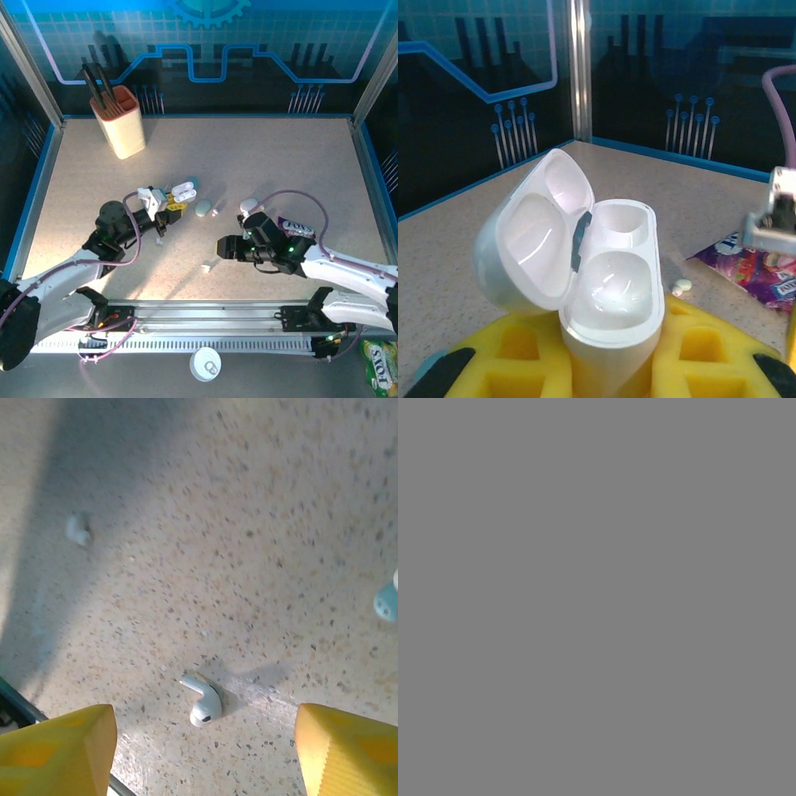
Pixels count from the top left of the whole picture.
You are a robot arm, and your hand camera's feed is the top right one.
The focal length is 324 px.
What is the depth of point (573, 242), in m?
0.08
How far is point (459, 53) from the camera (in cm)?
58.7
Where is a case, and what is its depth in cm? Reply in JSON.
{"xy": [610, 286], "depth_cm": 6.9}
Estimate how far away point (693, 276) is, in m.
0.41
